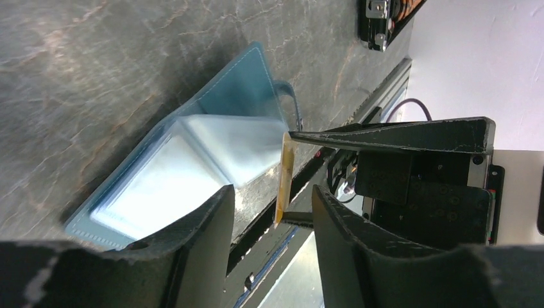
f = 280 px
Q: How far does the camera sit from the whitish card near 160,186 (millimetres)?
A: 173 mm
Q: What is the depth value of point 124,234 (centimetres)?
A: 16.6 cm
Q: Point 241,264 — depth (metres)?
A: 0.307 m
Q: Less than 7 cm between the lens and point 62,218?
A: no
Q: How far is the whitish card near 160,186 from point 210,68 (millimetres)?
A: 84 mm
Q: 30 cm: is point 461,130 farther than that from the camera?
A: no
